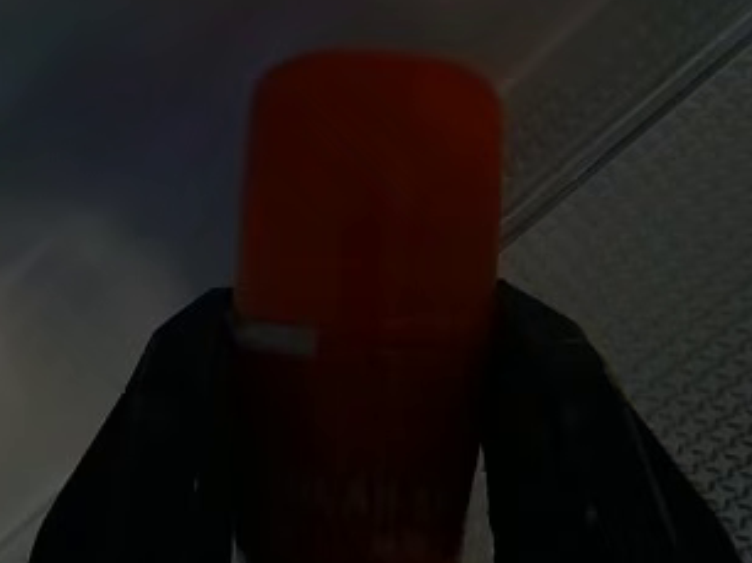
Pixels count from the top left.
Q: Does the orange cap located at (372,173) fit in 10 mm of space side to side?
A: no
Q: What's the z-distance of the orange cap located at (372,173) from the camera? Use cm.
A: 8.9 cm.
